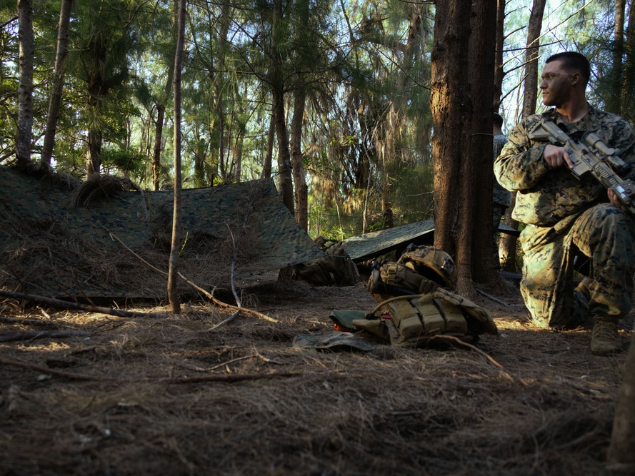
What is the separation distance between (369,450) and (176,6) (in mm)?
8006

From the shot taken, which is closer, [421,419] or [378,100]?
[421,419]

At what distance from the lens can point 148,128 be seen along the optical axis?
1231 centimetres

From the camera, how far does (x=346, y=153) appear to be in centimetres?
1244

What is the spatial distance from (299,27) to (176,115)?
153 inches

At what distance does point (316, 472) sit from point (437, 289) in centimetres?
182

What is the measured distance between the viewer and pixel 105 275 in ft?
13.3

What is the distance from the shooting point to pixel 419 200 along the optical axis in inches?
444

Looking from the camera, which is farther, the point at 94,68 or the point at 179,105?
the point at 94,68

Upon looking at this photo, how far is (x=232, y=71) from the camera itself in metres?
7.21

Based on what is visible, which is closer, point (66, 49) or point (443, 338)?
point (443, 338)

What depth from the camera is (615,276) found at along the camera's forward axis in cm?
298

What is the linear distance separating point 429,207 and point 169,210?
7358 millimetres

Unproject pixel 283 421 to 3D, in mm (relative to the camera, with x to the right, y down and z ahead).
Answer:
(-107, 585, 1601)

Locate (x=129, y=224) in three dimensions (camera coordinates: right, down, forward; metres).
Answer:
(-1.79, -0.13, 4.75)

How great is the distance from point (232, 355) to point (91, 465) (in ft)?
3.99

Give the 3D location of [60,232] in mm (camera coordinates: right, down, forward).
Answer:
(-2196, -49, 4264)

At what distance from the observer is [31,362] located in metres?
2.19

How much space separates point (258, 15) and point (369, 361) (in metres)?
5.92

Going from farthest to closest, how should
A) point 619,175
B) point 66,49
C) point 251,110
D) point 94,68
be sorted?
1. point 251,110
2. point 94,68
3. point 66,49
4. point 619,175

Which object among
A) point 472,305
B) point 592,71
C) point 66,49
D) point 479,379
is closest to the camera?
point 479,379

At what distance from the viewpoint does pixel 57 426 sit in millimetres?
1483

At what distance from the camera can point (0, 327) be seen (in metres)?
2.97
